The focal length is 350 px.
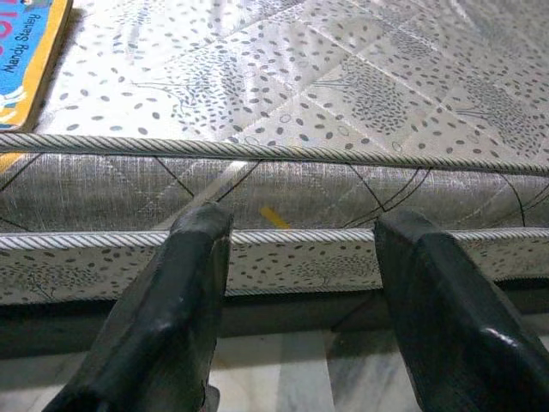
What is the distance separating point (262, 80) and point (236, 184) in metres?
0.11

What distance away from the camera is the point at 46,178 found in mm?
223

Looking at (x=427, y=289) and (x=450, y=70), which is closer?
(x=427, y=289)

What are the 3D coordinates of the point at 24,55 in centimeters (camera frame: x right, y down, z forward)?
(-18.1, -10.7, 25.3)

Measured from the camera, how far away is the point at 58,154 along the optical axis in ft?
0.73

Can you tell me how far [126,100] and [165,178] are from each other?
70 millimetres

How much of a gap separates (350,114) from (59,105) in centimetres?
22.3

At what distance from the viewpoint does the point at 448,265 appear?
0.07 meters

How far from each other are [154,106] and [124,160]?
5.3cm

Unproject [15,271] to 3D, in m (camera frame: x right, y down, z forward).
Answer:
(-0.204, 0.054, 0.275)

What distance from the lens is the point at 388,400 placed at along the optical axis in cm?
57.2

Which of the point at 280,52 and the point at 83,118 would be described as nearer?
the point at 83,118

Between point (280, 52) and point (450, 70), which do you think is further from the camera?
point (450, 70)

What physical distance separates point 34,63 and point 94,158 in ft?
0.30

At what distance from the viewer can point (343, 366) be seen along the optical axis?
1.918ft

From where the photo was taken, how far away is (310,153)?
0.853 ft

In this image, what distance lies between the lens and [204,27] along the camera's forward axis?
332 millimetres

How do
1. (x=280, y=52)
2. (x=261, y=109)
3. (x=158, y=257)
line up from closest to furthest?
1. (x=158, y=257)
2. (x=261, y=109)
3. (x=280, y=52)

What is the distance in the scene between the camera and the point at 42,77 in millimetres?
248

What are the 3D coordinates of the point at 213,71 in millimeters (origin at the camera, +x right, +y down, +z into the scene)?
(-52, -111, 297)

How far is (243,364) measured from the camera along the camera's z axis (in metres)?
0.55

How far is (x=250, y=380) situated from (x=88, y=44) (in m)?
0.49

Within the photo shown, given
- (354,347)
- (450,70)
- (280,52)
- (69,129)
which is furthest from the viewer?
(354,347)
